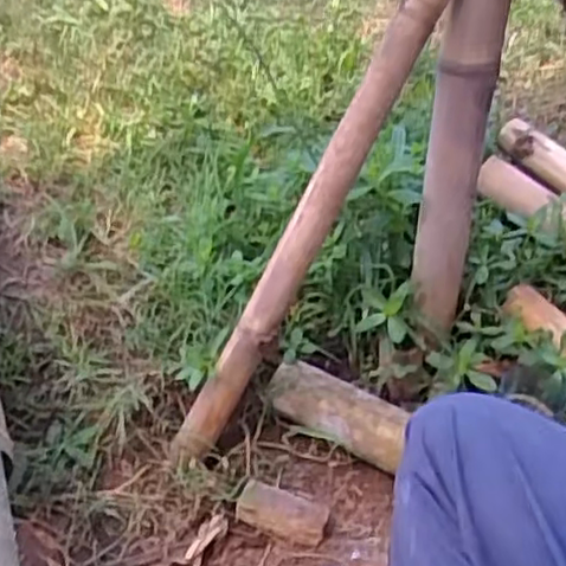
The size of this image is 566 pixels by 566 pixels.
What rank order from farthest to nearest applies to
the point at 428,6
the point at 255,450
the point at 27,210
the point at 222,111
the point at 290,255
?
the point at 222,111, the point at 27,210, the point at 255,450, the point at 290,255, the point at 428,6

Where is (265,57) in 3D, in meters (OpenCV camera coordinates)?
(-0.027, -0.362, 1.300)

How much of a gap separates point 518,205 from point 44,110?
27.27 inches

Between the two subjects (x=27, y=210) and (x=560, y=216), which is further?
(x=27, y=210)

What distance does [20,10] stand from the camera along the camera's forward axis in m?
1.438

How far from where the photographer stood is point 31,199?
1057 mm

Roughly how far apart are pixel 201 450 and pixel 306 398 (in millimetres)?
120

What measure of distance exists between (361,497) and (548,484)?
0.340 metres

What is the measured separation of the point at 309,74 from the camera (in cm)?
124.5

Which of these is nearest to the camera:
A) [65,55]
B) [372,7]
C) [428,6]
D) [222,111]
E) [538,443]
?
[538,443]

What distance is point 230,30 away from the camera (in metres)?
1.406

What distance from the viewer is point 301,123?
1.210 metres

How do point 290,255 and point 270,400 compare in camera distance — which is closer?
point 290,255

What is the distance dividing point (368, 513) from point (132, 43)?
2.978ft

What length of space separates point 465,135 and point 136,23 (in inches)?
32.56

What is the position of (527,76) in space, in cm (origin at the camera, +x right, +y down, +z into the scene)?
(40.3, -34.0, 132.0)

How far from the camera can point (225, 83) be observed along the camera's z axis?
1229 millimetres

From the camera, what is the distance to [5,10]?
4.741 ft

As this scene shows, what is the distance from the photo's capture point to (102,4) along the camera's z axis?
1.470 metres

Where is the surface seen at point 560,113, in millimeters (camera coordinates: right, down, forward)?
(435, -266, 1253)

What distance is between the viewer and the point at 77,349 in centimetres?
90.0

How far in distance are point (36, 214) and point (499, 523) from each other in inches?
28.71

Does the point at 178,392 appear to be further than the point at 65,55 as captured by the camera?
No
